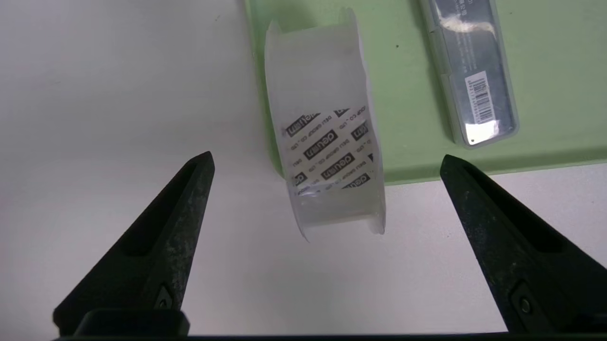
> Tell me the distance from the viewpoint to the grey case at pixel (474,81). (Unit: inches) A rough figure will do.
7 inches
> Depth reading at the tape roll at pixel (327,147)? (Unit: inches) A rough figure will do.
4 inches
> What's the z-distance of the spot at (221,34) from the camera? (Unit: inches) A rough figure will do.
8 inches
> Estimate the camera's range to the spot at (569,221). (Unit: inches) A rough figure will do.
8 inches
